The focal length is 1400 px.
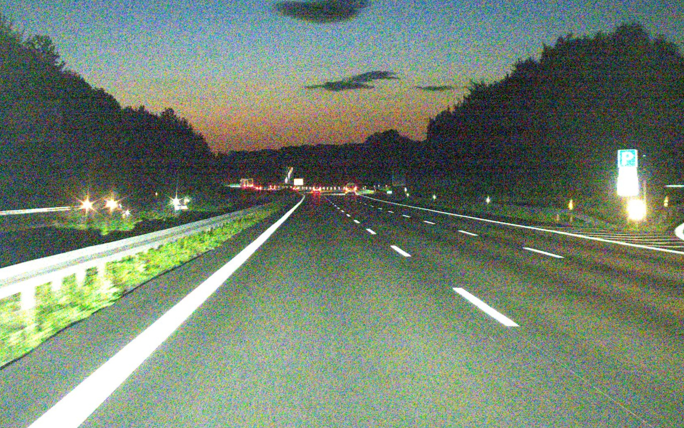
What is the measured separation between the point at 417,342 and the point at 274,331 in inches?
66.6

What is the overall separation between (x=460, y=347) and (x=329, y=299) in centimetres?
580

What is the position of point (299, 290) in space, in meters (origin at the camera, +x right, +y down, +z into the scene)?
(-0.64, 1.15, 21.13)

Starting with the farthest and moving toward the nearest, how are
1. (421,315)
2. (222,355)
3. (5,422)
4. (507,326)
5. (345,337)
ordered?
1. (421,315)
2. (507,326)
3. (345,337)
4. (222,355)
5. (5,422)

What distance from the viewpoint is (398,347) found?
13687mm

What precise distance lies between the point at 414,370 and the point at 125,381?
2.48 m

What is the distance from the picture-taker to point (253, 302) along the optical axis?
19.0 meters

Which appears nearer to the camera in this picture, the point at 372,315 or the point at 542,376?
the point at 542,376

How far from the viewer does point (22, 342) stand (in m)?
14.2

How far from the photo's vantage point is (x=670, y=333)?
51.1 ft

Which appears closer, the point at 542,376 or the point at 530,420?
the point at 530,420

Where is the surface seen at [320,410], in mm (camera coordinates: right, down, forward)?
(-150, 1368, 9843)

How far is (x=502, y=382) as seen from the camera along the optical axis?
11331mm

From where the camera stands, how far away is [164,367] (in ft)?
39.8

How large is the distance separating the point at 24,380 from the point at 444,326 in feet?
19.8

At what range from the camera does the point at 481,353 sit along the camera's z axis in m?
13.3

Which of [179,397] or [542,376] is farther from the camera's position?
[542,376]

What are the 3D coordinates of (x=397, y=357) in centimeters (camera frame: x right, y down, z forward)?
(51, 131, 1290)

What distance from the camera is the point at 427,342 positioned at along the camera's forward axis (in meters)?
14.2

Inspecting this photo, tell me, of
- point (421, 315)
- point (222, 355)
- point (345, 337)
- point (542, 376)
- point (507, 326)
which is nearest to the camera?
point (542, 376)

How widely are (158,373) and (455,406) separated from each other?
281cm

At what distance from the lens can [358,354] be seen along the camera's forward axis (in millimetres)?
13090

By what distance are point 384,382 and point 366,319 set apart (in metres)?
5.54
